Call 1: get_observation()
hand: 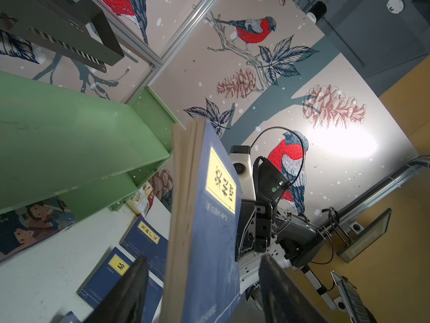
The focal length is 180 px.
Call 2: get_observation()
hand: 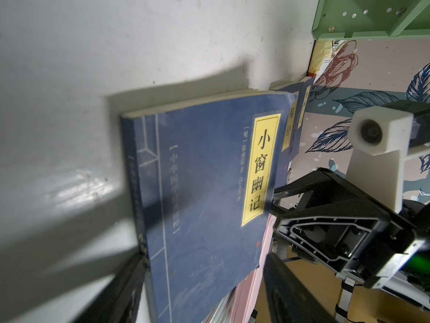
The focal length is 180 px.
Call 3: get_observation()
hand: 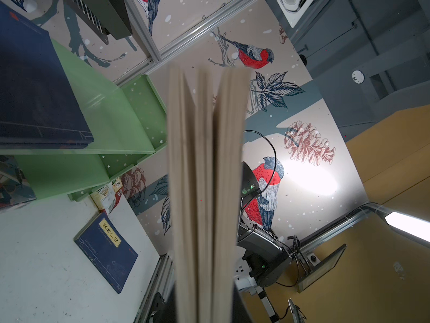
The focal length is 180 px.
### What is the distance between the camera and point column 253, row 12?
77.4 centimetres from the camera.

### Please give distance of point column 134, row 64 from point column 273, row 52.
Around 59.3 centimetres, point to point.

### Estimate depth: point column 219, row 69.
Depth: 78.6 centimetres.

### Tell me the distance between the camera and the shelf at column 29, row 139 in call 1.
The shelf at column 29, row 139 in call 1 sits about 20.6 centimetres away.

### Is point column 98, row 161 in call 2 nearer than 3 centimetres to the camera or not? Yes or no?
No

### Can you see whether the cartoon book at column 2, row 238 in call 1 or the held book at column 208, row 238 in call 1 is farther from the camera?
The cartoon book.

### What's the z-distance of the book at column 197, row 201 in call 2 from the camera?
That's 10.5 centimetres.

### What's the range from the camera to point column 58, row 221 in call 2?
Somewhere near 5.5 centimetres.

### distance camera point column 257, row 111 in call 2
It's roughly 12.3 centimetres from the lens.

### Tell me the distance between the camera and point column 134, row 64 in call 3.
74.3 centimetres or so.

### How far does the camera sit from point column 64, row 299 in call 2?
The depth is 6.4 centimetres.

